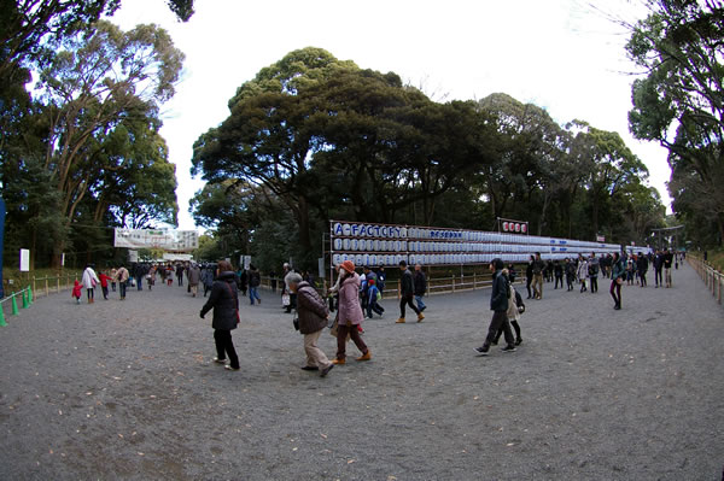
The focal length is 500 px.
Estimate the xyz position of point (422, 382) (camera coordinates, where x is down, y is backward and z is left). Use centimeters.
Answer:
(195, -684, -84)

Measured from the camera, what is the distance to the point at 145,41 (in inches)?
1289

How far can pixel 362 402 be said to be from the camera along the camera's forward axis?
5.99 m

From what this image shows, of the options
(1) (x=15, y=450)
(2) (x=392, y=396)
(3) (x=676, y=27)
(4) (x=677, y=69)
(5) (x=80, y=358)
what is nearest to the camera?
(1) (x=15, y=450)

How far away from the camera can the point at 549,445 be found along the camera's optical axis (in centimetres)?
441

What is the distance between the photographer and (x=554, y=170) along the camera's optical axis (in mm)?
41656

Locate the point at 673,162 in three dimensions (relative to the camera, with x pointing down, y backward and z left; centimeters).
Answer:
(-675, -4291, -2684)

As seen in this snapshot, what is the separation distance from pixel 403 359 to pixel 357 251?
11808 mm

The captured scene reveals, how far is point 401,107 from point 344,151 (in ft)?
11.6

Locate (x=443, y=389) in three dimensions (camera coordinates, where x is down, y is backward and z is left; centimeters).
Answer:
(193, -643, -105)

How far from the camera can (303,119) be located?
24922mm

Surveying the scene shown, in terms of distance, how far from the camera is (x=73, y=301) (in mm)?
19094

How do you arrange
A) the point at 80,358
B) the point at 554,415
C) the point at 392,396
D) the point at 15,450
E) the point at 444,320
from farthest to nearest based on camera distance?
the point at 444,320, the point at 80,358, the point at 392,396, the point at 554,415, the point at 15,450

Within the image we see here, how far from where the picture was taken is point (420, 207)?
137ft

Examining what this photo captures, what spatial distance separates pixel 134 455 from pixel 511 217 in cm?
4611

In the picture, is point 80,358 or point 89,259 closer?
point 80,358

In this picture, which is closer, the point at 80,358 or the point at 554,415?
the point at 554,415

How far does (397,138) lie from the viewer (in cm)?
2397

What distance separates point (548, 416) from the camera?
5.17 meters

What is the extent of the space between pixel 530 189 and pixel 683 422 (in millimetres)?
43277

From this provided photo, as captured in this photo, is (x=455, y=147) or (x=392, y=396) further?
(x=455, y=147)

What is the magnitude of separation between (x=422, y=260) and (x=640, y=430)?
62.0ft

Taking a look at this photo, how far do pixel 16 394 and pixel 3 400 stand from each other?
0.23 m
